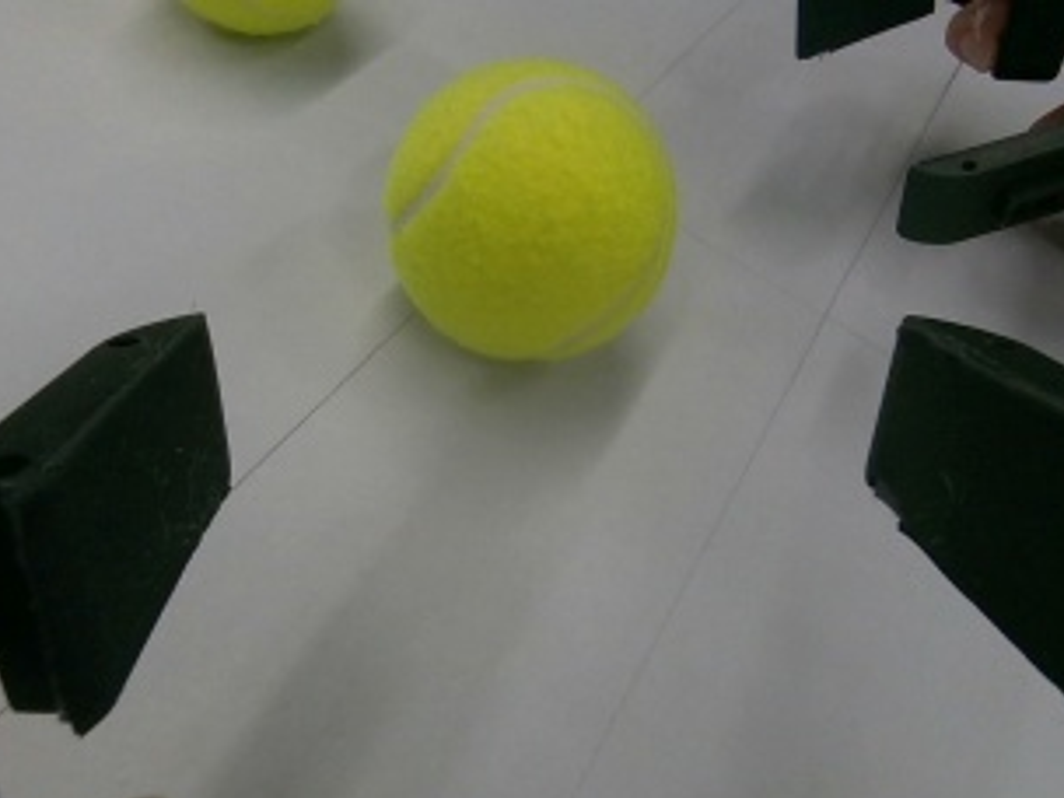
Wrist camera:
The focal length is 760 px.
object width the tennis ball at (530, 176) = 6.1 cm
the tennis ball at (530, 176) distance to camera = 14.5 cm
